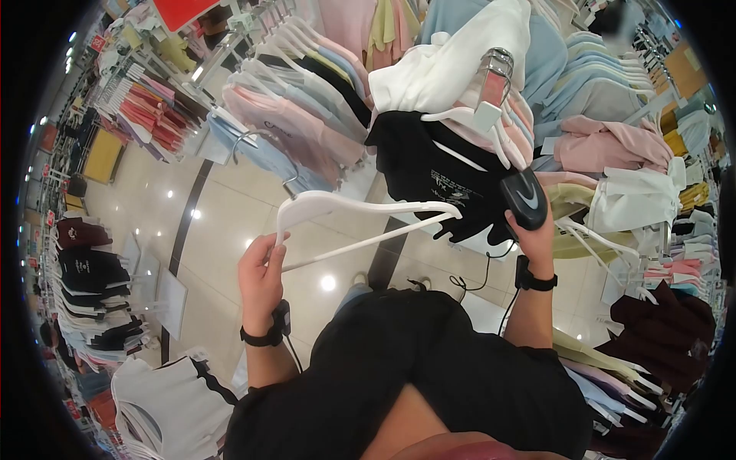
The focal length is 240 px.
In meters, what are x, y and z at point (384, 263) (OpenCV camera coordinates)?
(0.042, 0.235, 1.487)

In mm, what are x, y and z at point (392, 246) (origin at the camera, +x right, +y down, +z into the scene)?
(96, 125, 1482)

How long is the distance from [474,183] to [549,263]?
0.843 ft

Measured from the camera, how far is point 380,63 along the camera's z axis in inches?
26.17

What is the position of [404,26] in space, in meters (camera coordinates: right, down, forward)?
(0.078, -0.571, 0.491)

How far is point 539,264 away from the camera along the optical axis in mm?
347

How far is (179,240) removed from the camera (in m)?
1.56

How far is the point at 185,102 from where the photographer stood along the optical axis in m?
0.97

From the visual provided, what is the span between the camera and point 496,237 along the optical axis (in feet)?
1.99

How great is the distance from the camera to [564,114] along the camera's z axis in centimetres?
49.9

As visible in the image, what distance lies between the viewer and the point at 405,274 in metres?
1.47

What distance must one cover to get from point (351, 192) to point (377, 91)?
40.53 inches

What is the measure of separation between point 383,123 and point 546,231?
1.323 feet

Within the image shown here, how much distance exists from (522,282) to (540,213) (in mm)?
152

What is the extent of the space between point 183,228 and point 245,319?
2003 mm

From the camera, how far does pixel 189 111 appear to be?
3.415ft

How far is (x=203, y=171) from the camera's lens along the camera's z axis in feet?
5.55

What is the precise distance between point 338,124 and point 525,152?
0.45 metres

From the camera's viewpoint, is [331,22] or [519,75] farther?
[331,22]
